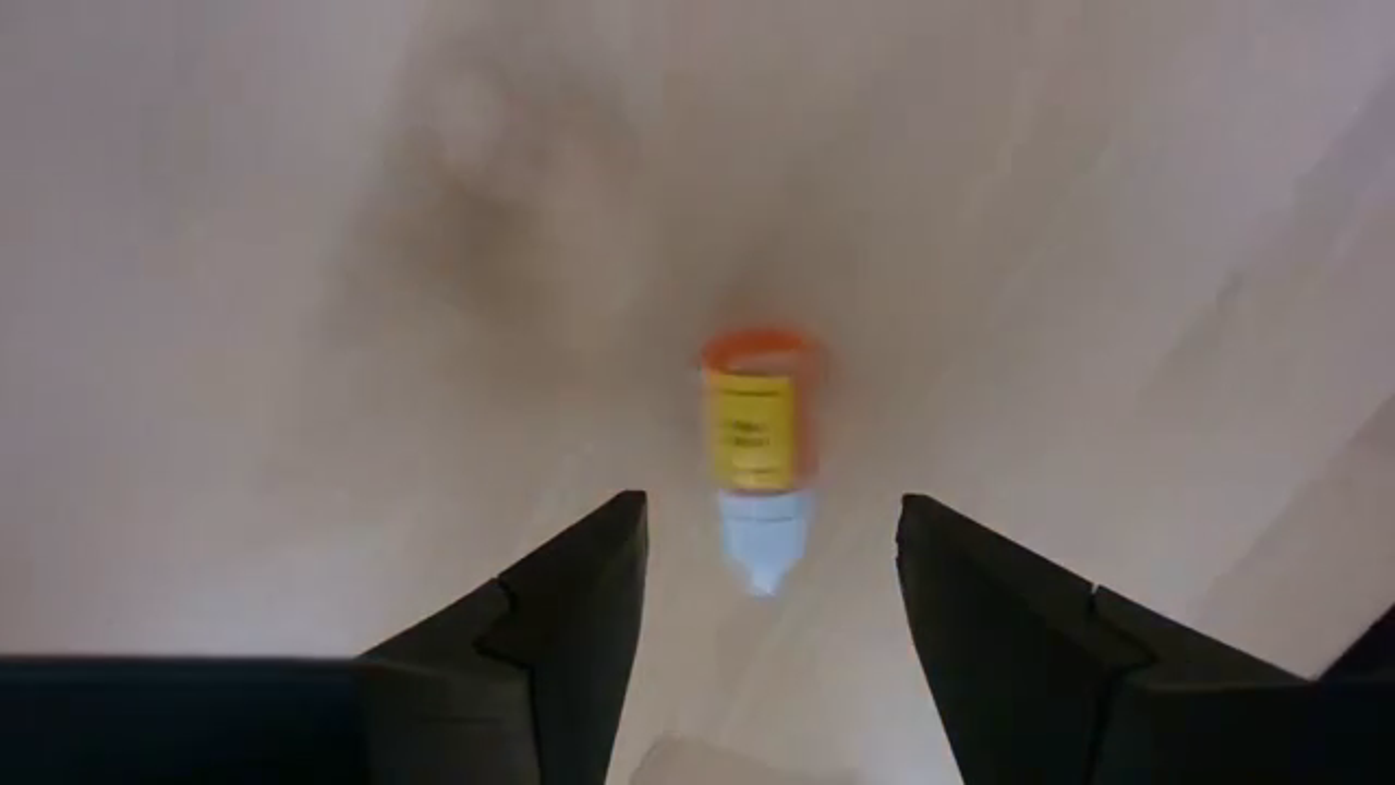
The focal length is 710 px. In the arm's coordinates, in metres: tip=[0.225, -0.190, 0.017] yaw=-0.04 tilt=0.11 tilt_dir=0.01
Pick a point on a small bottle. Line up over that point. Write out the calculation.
Small bottle: at (757, 360)
Spot straight below the gripper: (743, 458)
Offset right in the picture ≈ 0.003 m
Offset up in the picture ≈ 0.018 m
Picture right, in the arm's axes = (cos(yaw), sin(yaw)) = (cos(-0.04), sin(-0.04)) = (0.999, -0.040)
Picture up, in the arm's axes = (-sin(yaw), cos(yaw)) = (0.040, 0.999)
Move = offset right × picture right + offset up × picture up = 0.003 × (0.999, -0.040) + 0.018 × (0.040, 0.999) = (0.004, 0.018) m
Goal = tip + move = (0.225, -0.190) + (0.004, 0.018) = (0.229, -0.172) m
Length of the move = √(0.004² + 0.018²) = 0.018 m
Lined up before moving (within 0.02 m)? 0.018 < 0.02, so yes
